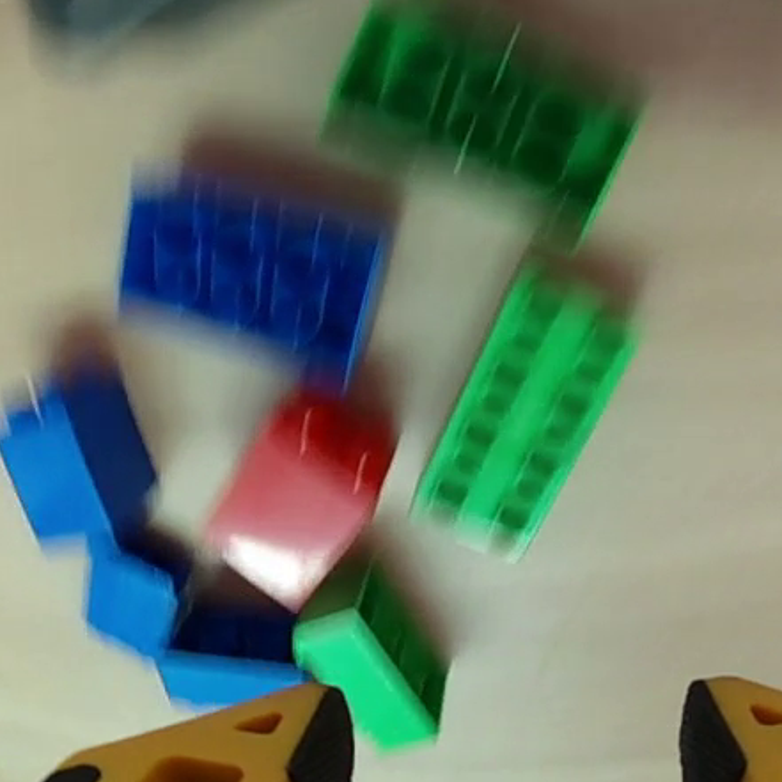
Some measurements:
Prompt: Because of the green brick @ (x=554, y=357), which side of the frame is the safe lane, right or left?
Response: left

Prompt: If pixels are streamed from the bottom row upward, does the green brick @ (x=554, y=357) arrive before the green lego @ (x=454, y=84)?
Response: yes

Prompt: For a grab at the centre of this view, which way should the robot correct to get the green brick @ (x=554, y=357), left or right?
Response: right

